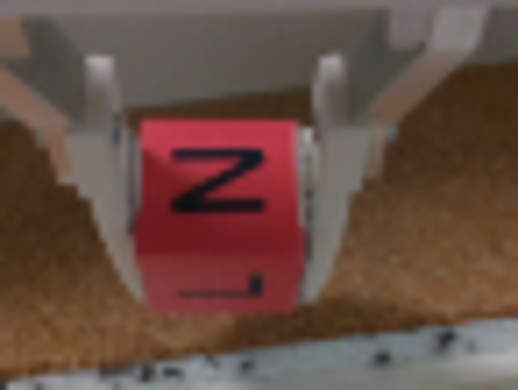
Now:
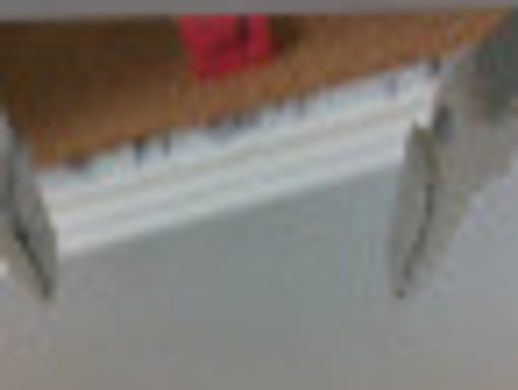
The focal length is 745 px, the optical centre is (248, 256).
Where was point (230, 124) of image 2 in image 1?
[136, 376]
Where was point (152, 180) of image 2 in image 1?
out of view
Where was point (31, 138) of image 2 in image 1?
out of view
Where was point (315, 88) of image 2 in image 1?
[266, 346]
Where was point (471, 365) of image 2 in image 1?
out of view
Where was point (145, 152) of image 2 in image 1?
out of view
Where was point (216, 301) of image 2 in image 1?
out of view
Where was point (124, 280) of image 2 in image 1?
out of view
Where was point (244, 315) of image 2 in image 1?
out of view
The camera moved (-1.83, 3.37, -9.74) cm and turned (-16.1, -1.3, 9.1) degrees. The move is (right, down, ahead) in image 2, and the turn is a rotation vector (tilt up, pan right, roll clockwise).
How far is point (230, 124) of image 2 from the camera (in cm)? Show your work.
In image 1: (136, 376)
Lens distortion: small
Corrected for the turn = (136, 376) rotated by (16.1, 1.3, -9.1) degrees = (158, 181)
Parallax in x = 158 − 230 = -72 px
Pixels from centre = 158 − 248 = -90 px
Depth = (focal length × move right − pixels from centre × move ahead) ÷ parallax = (745 × (-1.83) − (-90) × (-9.74)) ÷ (-72) = (-1363.35 − 876.6) ÷ (-72) = -2239.95 ÷ (-72) = 31.1 cm
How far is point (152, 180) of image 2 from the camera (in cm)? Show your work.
In image 1: out of view, so can't triangulate
Depth ≈ 30.5 cm
